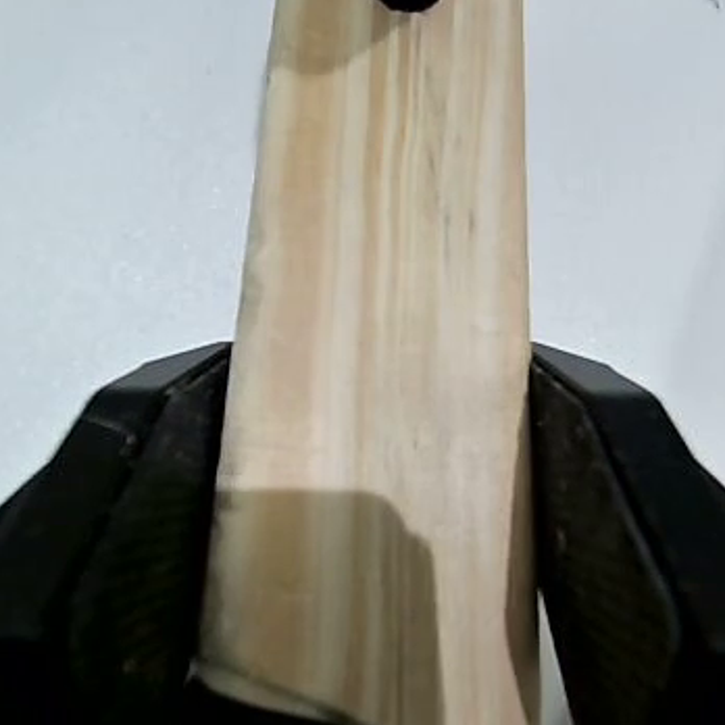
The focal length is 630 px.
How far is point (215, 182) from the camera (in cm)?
11.1
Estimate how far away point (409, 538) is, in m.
0.075
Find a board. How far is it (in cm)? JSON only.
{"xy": [371, 598], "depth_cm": 7.2}
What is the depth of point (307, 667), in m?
0.069
